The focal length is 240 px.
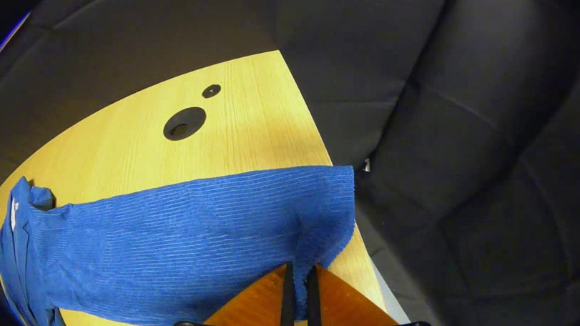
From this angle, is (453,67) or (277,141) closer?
(277,141)

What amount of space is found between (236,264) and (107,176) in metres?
0.197

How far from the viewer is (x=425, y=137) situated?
416mm

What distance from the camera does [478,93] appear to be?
0.277m

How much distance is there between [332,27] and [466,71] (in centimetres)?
23.9

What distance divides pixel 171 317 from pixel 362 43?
1.482ft

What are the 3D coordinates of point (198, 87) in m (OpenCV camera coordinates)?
(-0.125, -0.119, 0.281)

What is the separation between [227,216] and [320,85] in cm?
32.0

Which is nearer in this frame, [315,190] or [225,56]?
[315,190]

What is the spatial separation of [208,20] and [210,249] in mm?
313

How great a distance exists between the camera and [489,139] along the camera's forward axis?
0.983 ft

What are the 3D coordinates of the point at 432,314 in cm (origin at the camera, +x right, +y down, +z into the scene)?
(39.5, 46.7, 40.6)

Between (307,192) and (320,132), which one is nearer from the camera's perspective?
(307,192)

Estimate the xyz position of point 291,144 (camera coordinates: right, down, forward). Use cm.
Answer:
(0.1, -2.0, 20.7)

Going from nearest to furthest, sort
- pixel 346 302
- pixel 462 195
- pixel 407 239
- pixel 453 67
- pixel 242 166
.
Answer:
1. pixel 346 302
2. pixel 242 166
3. pixel 453 67
4. pixel 462 195
5. pixel 407 239

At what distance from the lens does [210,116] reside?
241 mm

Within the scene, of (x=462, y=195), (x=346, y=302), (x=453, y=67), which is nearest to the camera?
(x=346, y=302)

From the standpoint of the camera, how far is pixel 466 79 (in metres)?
0.281

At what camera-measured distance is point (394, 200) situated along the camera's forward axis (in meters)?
0.571

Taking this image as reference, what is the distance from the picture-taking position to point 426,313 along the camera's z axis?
16.96 inches

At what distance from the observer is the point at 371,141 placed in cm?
55.2

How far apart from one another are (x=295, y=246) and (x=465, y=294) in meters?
0.540

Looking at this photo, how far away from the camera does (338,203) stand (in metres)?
0.158
